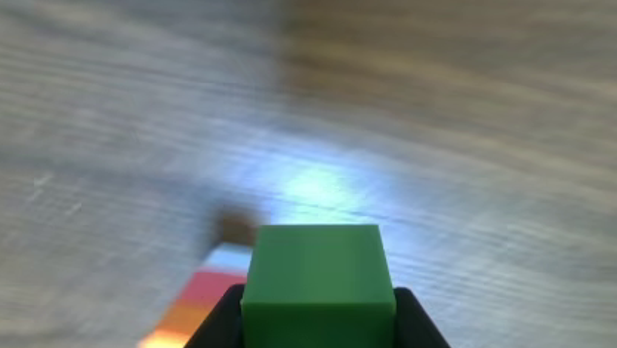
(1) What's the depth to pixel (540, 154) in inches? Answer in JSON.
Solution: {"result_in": 8.2}
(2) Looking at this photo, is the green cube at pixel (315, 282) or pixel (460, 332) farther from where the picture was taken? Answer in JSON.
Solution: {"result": "pixel (460, 332)"}
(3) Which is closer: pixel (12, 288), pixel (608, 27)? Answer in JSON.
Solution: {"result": "pixel (608, 27)"}
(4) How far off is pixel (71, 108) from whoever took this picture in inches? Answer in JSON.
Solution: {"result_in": 8.7}
